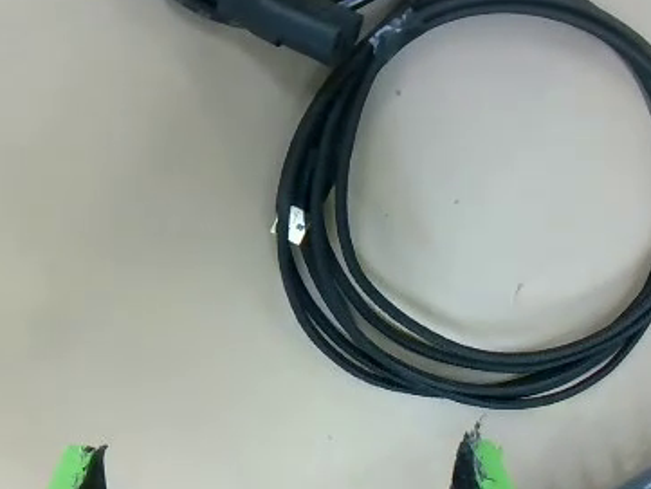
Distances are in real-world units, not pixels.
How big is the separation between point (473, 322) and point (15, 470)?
21.0cm

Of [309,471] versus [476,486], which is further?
[309,471]

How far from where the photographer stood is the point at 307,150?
0.23 m

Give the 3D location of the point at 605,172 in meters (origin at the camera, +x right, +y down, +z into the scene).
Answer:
(0.112, -0.030, 0.245)

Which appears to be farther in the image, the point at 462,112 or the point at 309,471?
the point at 309,471

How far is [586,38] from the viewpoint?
234 millimetres

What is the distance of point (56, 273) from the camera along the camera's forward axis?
240 mm

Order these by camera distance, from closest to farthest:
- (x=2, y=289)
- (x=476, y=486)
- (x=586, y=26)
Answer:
(x=476, y=486)
(x=586, y=26)
(x=2, y=289)

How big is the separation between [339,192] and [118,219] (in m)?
0.08

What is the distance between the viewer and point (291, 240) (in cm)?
23.6

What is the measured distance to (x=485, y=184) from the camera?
244 mm

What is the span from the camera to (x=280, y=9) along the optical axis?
0.637 feet

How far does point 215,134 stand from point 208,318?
0.07 meters

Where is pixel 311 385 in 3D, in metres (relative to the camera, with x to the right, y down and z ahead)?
(-0.006, 0.056, 0.257)

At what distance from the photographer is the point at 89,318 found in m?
0.24

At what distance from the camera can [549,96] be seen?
238mm

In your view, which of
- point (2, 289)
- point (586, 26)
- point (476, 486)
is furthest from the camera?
point (2, 289)

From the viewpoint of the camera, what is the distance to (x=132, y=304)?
0.24 m

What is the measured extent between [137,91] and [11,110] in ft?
0.17

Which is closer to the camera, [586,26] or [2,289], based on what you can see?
[586,26]

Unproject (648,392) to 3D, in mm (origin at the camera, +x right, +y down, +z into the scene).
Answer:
(149, 66, 269)

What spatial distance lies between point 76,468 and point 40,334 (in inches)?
5.40

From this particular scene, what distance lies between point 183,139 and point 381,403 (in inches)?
5.14
